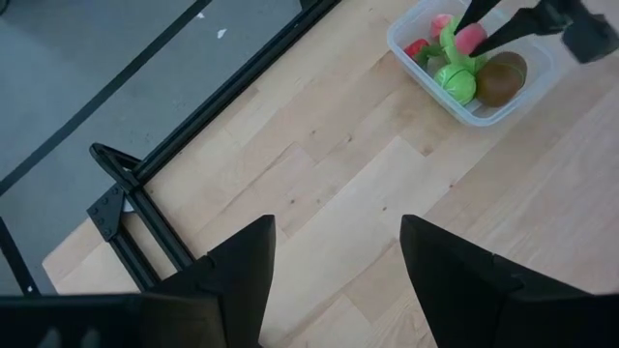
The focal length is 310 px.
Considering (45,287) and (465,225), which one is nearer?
(465,225)

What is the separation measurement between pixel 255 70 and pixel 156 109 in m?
1.253

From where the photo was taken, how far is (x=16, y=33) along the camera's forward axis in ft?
5.887

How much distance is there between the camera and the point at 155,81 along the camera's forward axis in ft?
5.047

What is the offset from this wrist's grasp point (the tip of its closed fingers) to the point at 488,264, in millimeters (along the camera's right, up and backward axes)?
(29, 0, 41)

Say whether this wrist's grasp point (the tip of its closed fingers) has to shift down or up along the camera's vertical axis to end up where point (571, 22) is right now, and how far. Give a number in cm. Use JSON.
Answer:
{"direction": "up", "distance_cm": 15.0}

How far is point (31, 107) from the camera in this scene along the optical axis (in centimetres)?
166.3

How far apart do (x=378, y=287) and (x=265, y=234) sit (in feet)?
1.034

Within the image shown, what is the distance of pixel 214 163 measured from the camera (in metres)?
0.443

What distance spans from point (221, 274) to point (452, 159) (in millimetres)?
377

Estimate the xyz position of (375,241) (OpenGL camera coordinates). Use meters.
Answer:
(0.077, -0.078, -0.381)

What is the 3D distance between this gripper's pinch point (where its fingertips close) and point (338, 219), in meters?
0.288

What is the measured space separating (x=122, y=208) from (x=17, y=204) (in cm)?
164.3

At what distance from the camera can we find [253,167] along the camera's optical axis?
43.1 cm

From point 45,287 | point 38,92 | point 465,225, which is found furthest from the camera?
point 38,92

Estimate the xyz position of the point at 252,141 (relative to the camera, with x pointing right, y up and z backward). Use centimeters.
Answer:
(-8.3, 5.0, -44.0)

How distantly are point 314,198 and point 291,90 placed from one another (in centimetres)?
16.1

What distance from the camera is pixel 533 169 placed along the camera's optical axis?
1.207ft

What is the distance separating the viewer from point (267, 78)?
18.04 inches

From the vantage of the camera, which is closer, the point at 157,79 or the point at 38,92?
the point at 157,79

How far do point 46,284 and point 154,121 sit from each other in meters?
0.882

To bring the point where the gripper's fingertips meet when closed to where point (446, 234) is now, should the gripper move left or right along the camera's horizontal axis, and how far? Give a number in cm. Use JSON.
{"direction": "right", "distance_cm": 2.7}

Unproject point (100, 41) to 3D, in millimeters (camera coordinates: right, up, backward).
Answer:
(-1144, 735, -1671)

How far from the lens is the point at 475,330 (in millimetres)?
66

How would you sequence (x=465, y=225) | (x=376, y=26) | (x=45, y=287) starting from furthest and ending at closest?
1. (x=45, y=287)
2. (x=376, y=26)
3. (x=465, y=225)

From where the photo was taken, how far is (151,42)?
63.02 inches

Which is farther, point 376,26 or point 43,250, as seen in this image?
point 43,250
